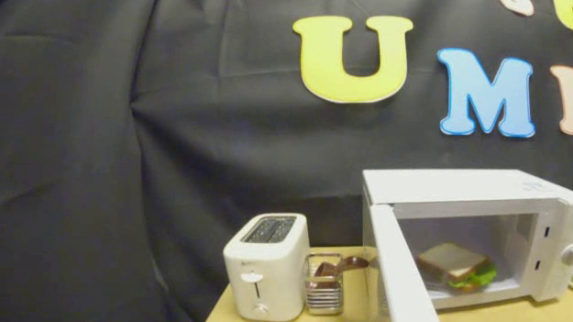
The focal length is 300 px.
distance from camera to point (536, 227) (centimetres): 38.6
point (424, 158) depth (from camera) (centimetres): 80.0
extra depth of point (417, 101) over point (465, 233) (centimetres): 20.6
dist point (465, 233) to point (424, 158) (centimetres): 30.0
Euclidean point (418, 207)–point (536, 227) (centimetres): 26.9
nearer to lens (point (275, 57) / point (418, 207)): point (418, 207)
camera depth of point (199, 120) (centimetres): 83.6
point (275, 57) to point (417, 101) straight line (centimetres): 43.8
